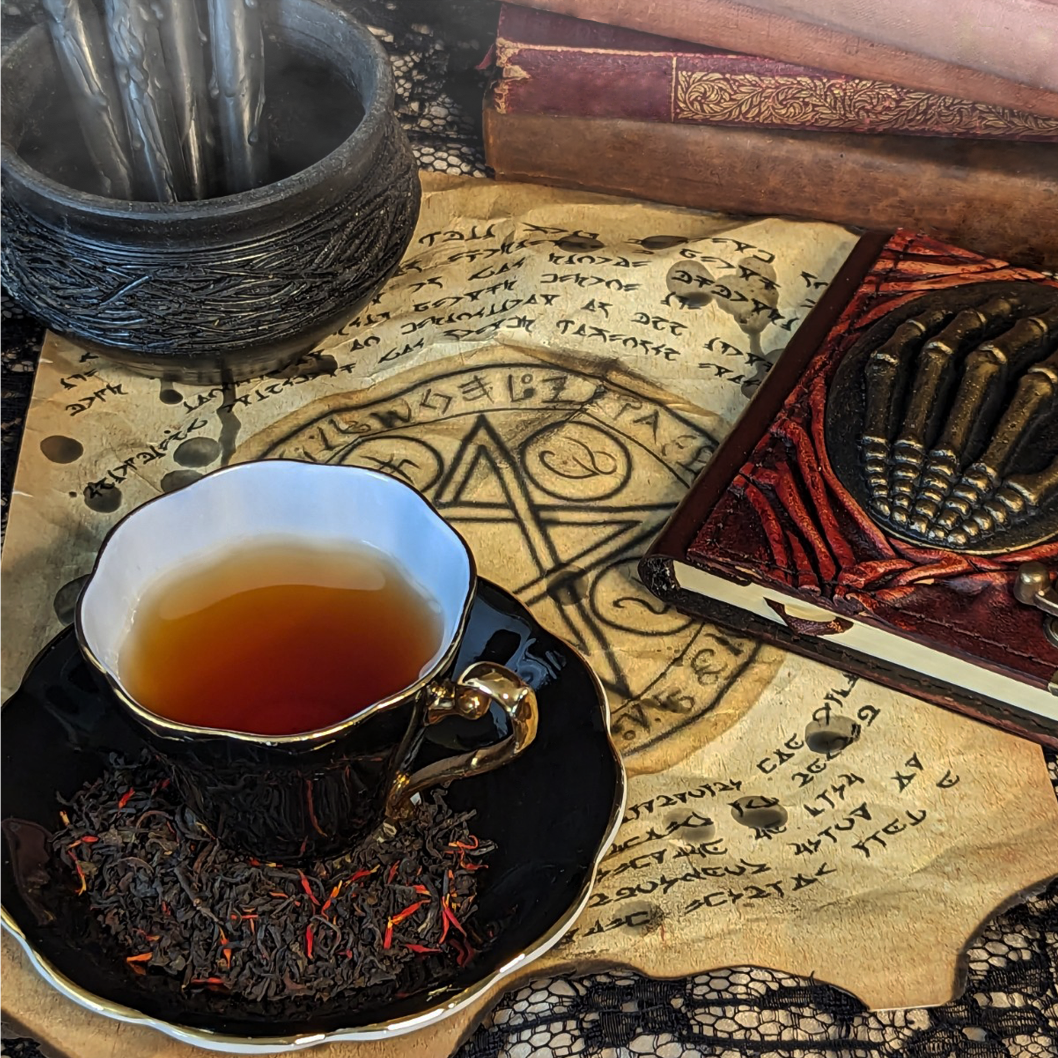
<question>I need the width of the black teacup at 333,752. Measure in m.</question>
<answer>0.081 m</answer>
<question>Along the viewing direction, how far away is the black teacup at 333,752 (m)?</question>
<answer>0.338 m</answer>
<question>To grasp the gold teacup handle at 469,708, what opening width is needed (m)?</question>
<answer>0.023 m</answer>
